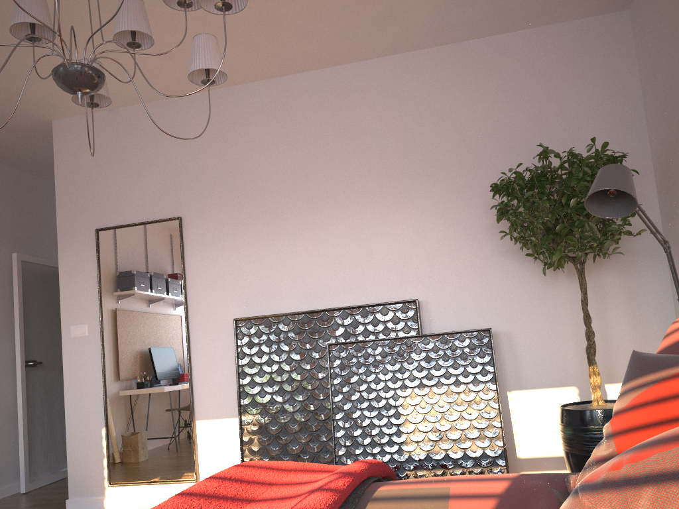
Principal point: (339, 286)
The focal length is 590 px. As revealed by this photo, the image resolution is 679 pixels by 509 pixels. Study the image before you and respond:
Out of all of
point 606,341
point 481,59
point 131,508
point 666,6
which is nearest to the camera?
point 666,6

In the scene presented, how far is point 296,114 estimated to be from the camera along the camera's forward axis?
161 inches

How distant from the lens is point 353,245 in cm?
393

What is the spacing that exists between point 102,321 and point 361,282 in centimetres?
192

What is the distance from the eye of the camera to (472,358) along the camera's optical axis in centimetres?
353

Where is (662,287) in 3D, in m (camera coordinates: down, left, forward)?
(0.00, -1.93, 3.51)

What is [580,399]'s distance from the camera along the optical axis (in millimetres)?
3554

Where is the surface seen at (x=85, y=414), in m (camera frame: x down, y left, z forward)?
(0.93, 1.84, 4.25)

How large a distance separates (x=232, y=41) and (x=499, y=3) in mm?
1623

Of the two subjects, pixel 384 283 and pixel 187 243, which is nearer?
pixel 384 283

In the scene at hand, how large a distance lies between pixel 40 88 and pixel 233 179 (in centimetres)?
142

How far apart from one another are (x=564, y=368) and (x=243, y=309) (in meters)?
2.12

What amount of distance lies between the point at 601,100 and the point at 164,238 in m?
3.06

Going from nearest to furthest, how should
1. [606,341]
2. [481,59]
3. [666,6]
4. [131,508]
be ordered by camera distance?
[666,6]
[606,341]
[481,59]
[131,508]

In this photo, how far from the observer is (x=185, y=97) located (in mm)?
4287

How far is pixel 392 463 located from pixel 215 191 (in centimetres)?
221

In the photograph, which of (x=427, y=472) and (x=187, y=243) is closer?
(x=427, y=472)

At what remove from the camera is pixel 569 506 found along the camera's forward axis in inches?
37.8

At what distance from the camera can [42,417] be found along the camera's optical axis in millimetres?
5297

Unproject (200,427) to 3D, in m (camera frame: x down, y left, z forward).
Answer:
(0.97, 0.96, 4.05)

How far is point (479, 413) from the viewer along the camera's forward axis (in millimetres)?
3458

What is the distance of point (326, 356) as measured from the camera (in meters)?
3.81

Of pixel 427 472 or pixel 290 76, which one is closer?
pixel 427 472
